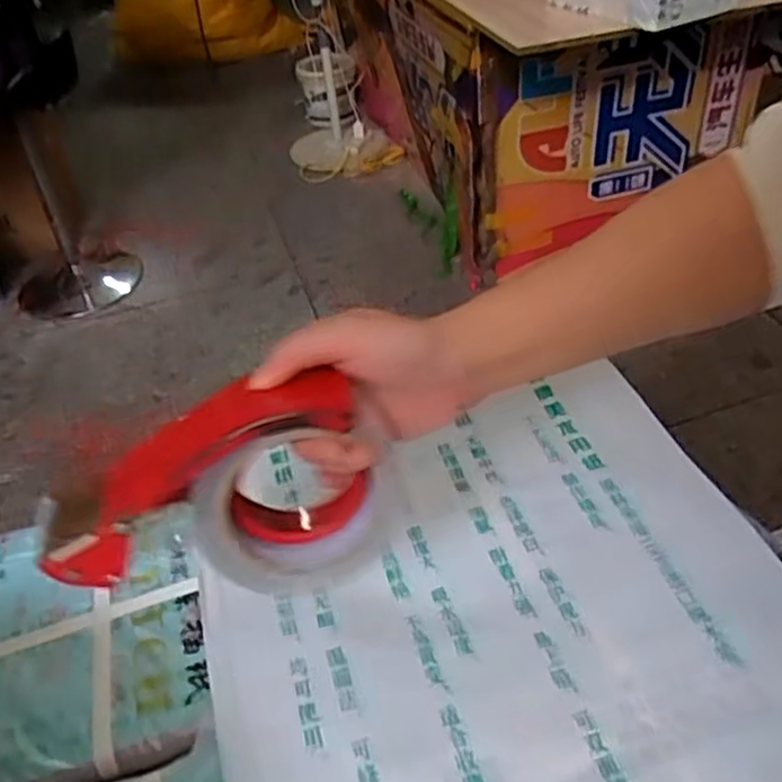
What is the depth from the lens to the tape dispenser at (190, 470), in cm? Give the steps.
Opposite edges: (38, 560), (382, 510)
Actual size parallel to the image plane ≈ 17.4 cm
Size in pixels = √((382 − 38)² + (560 − 510)²) = 348 px
Focal length ≈ 770 px
Depth = focal length × actual size ÷ size in pixels = 770 × 17.4 ÷ 348 = 38.5 cm
